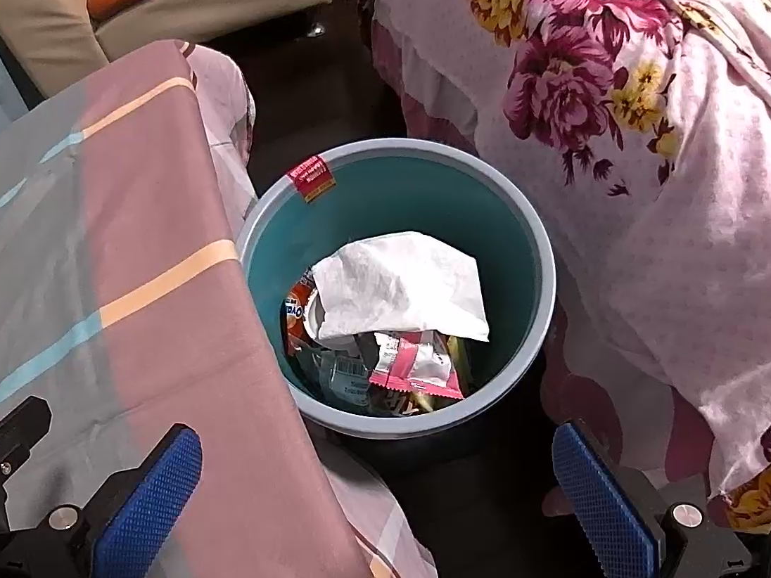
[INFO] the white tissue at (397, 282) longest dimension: 0.125m
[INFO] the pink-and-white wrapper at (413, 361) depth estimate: 0.287m
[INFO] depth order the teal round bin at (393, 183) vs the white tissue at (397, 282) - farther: the teal round bin
